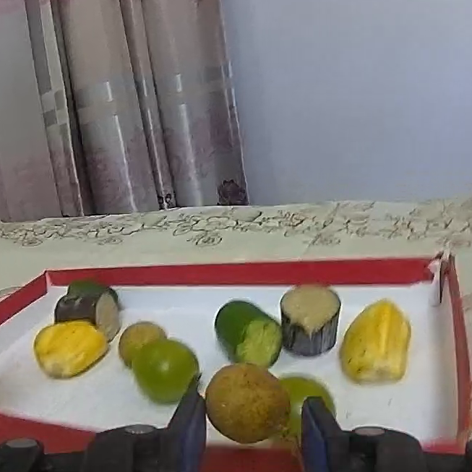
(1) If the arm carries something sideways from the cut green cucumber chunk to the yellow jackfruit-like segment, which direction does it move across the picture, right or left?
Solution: Right.
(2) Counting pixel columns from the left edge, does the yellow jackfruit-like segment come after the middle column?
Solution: Yes.
